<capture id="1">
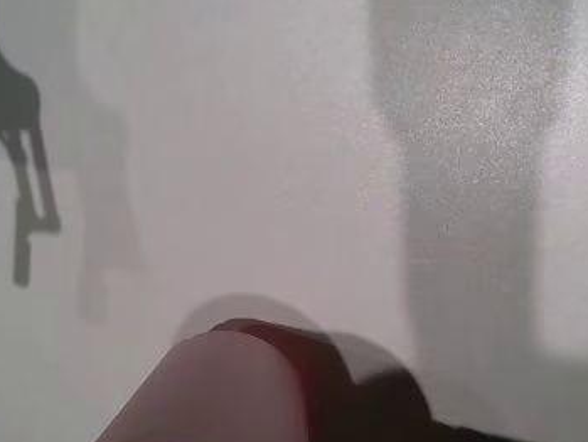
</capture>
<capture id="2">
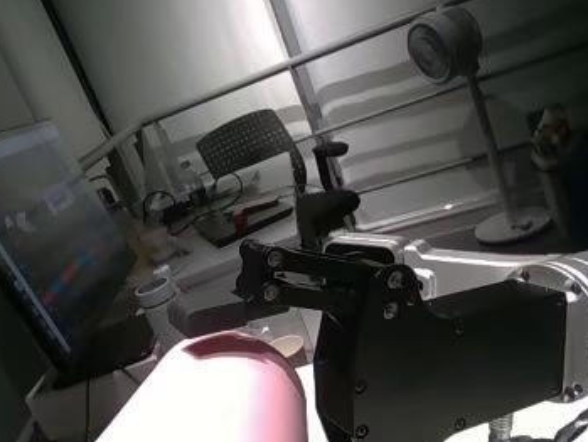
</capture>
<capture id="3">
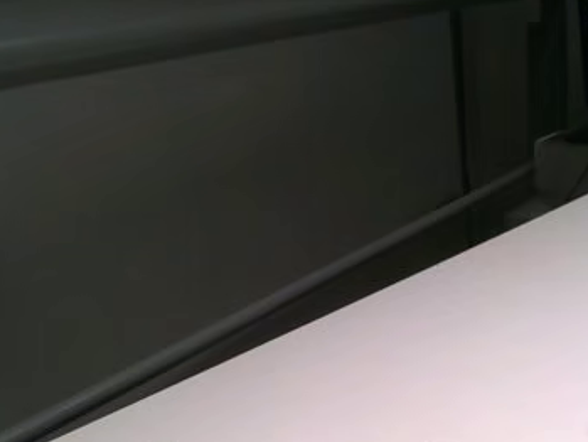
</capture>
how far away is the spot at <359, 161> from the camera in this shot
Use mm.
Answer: ~1273 mm.
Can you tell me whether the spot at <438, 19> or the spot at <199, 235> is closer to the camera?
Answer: The spot at <199, 235>.
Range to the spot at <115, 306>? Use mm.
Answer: ~911 mm.
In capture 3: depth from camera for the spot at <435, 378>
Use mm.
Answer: ~397 mm.
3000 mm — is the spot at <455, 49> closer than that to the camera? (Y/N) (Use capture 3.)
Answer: Y.
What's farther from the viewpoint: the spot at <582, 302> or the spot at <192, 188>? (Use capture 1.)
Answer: The spot at <192, 188>.
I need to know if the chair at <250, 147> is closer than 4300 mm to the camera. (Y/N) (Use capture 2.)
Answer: Y.
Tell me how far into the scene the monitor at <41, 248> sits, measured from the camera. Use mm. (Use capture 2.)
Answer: ~1065 mm.
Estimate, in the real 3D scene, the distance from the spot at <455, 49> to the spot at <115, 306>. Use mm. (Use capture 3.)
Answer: ~935 mm.
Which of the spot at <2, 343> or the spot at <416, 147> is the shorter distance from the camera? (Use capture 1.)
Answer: The spot at <416, 147>.
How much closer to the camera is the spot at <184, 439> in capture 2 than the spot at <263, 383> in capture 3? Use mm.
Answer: 285 mm.
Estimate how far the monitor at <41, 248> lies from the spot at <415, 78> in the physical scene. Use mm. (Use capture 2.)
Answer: ~2446 mm.
